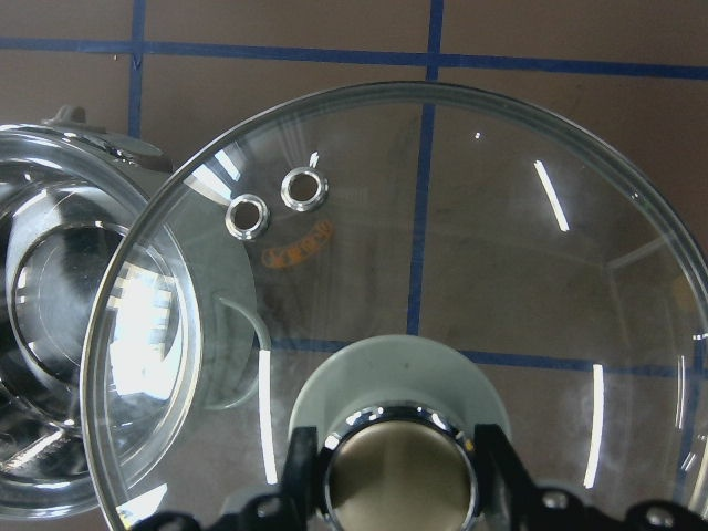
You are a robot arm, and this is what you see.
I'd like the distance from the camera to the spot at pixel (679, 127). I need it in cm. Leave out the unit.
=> 40.0
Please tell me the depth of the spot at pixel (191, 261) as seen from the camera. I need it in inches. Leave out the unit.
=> 9.1
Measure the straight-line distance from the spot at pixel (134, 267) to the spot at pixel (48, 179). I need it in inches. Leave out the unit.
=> 7.7
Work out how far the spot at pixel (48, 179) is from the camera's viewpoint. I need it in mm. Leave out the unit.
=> 354
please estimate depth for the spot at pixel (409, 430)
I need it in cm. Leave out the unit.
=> 13.1
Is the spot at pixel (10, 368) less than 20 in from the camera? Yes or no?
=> yes
